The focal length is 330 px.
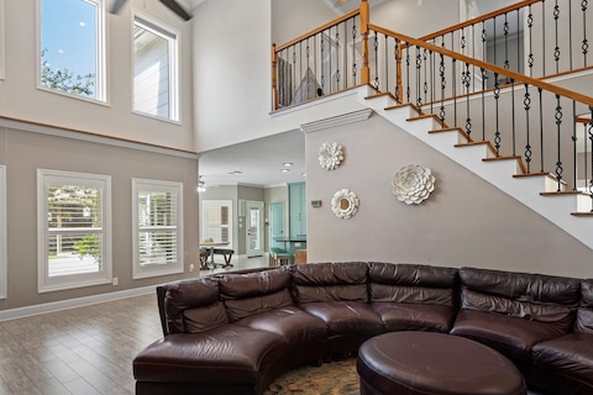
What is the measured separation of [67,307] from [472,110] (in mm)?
6446

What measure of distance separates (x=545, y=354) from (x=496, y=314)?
73 centimetres

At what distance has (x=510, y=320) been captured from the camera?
3046 millimetres

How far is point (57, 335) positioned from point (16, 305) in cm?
119

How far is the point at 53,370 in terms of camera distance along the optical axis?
2.71 meters

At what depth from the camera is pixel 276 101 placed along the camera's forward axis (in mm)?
5395

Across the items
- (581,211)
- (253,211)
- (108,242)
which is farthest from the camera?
(253,211)

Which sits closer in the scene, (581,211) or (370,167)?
(581,211)

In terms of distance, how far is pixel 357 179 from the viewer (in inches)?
181

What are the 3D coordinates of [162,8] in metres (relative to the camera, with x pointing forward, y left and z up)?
(6.25, 2.58, 3.61)

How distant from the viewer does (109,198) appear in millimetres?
5253

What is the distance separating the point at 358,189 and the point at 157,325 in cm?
317

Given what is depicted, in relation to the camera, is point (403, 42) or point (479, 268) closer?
point (479, 268)

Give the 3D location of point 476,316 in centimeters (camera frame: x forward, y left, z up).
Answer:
(314, -160, -108)

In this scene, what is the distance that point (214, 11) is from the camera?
20.9 ft

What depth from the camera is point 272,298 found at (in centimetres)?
338

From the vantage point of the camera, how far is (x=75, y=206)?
4883 millimetres

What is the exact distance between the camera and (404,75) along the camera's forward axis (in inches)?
262

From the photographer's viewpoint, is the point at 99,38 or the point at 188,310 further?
the point at 99,38

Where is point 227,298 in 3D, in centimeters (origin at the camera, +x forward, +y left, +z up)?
(303, 65, -94)

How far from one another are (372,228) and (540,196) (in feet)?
5.75

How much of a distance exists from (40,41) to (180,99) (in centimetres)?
240

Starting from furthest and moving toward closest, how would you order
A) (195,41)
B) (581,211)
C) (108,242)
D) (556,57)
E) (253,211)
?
(253,211) > (195,41) > (108,242) > (556,57) > (581,211)
